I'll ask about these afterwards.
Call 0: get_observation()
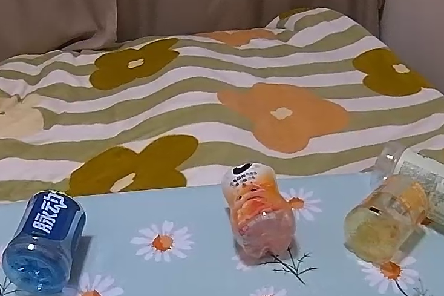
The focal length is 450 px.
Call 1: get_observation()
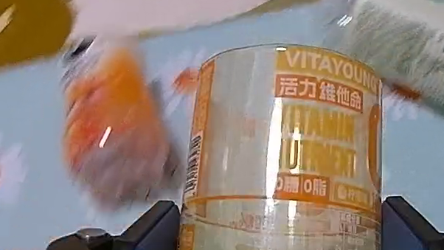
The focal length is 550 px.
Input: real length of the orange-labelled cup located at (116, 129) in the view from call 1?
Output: 99 mm
